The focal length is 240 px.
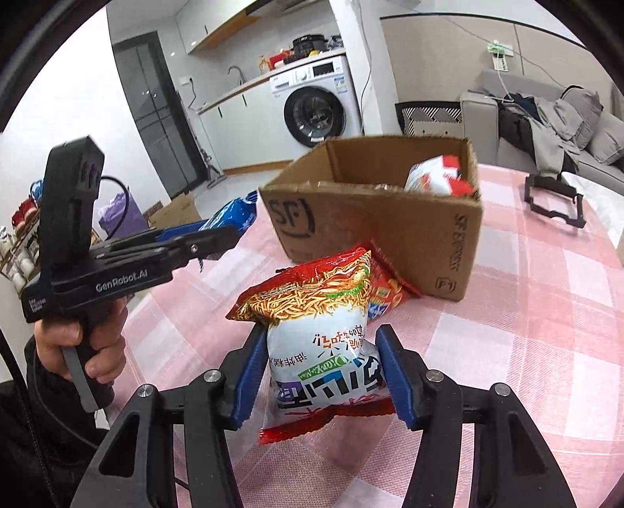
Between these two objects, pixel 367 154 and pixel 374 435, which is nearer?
pixel 374 435

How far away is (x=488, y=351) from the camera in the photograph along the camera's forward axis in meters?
0.162

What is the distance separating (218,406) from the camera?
0.204 feet

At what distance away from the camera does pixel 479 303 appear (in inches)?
7.91

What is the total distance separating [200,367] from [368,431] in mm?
193

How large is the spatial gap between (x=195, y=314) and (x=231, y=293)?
0.062m

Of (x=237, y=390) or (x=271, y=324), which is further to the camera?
(x=271, y=324)

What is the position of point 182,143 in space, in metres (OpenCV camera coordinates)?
(-1.599, -1.383, 2.457)

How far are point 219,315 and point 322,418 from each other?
0.746 feet

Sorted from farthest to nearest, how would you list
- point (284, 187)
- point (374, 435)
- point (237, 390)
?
1. point (284, 187)
2. point (374, 435)
3. point (237, 390)

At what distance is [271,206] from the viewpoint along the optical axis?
0.879ft

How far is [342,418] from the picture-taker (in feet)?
0.528

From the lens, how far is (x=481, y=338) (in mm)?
173

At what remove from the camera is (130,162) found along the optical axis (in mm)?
1433

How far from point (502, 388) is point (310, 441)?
158 mm

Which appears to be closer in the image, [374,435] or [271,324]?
[271,324]

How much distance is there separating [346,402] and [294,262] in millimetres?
243

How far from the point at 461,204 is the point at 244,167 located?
2.994m

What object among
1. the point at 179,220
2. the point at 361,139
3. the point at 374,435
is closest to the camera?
the point at 374,435

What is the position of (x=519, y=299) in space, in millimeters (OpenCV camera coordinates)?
(224, 45, 184)

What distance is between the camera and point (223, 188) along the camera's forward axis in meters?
2.663

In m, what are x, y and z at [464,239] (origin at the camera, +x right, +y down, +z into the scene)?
(0.120, -0.014, 0.163)

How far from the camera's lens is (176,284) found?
14.95 inches
